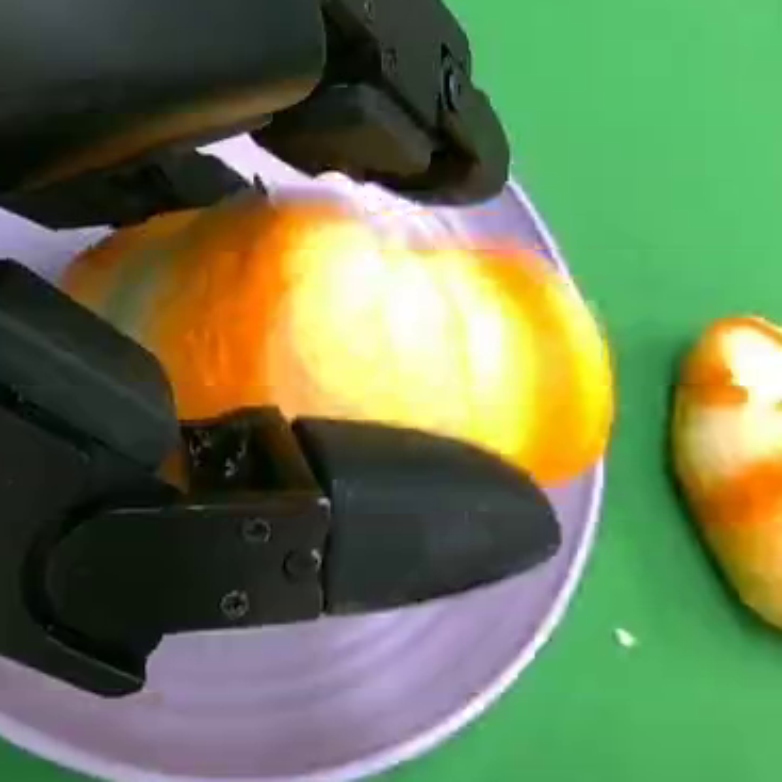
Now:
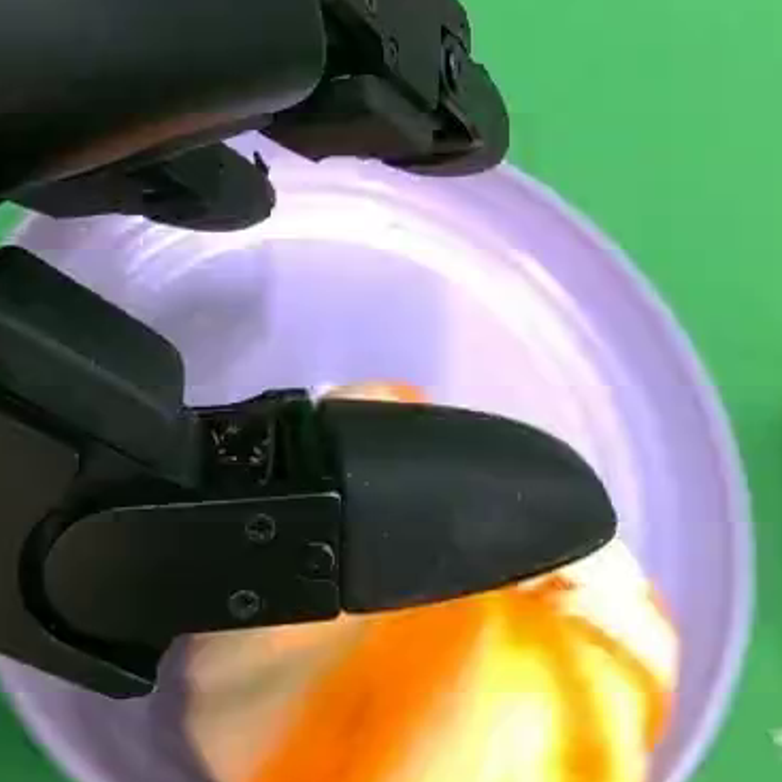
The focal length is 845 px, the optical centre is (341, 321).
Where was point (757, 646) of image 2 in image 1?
[605, 553]
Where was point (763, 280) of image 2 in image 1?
[641, 211]
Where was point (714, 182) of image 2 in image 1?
[603, 112]
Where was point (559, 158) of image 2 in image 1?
hidden
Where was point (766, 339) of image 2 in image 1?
[638, 268]
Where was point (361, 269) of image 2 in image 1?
[242, 159]
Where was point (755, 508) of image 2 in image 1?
[614, 425]
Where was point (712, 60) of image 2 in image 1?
out of view
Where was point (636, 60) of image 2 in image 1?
out of view
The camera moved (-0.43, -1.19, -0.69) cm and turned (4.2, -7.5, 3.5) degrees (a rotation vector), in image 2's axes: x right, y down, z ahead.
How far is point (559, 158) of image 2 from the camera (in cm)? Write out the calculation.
In image 1: hidden, so can't triangulate
Depth by eye ≈ 31.0 cm
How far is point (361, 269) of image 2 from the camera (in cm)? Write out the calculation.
In image 1: (242, 159)
Lens distortion: small
Corrected for the turn = (242, 159) rotated by (-4.2, 7.5, -3.5) degrees = (346, 226)
Disparity in y = 226 − 269 = -43 px
Pixels from centre = 226 − 321 = -95 px
Depth = (focal length × move down − pixels from centre × move ahead) ÷ disparity = (845 × (-1.19) − (-95) × (-0.69)) ÷ (-43) = (-1005.55 − 65.55) ÷ (-43) = -1071.1 ÷ (-43) = 24.9 cm
